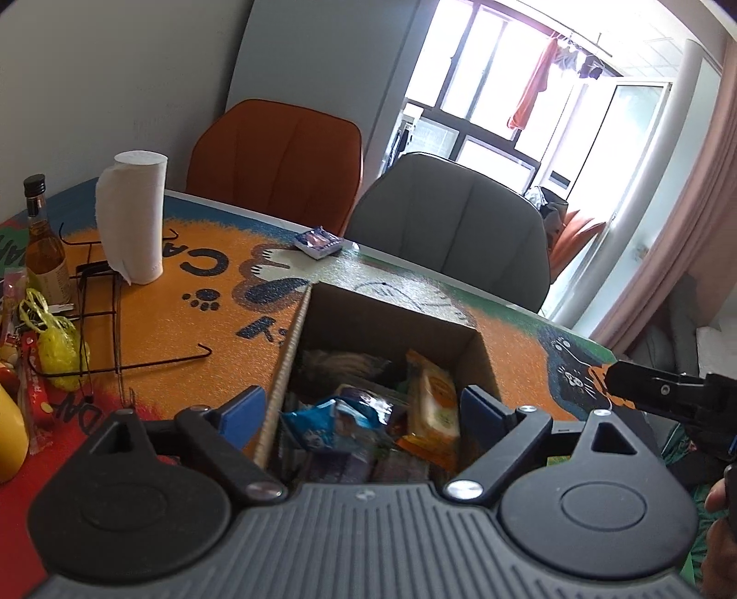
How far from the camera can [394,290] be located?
506 mm

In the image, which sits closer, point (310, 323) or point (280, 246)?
point (310, 323)

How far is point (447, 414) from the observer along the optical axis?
0.245 metres

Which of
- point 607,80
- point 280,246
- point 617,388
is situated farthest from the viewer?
point 607,80

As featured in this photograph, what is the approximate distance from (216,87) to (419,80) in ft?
8.066

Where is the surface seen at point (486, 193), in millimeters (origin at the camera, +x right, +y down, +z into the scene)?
(281, -269, 732)

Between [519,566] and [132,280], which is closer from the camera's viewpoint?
[519,566]

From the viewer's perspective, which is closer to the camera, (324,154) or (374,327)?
(374,327)

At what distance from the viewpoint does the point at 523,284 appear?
2.358 ft

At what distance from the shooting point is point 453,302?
53.2 cm

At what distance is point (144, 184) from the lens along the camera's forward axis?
0.274 m

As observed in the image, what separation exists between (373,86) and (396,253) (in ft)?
1.643

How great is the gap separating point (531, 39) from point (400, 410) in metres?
3.479

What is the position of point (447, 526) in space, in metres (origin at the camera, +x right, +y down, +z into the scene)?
(0.014, 0.037, 0.050)

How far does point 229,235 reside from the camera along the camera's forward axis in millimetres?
479

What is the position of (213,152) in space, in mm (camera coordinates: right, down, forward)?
(-399, -411, 773)

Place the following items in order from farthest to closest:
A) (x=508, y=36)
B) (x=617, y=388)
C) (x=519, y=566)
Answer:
(x=508, y=36)
(x=617, y=388)
(x=519, y=566)

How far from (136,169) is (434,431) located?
35.2 cm

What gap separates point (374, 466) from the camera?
0.705ft

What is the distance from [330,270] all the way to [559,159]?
3.124 meters

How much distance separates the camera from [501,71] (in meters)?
2.392

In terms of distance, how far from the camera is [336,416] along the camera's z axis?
187mm

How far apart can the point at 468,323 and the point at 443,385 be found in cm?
24.4
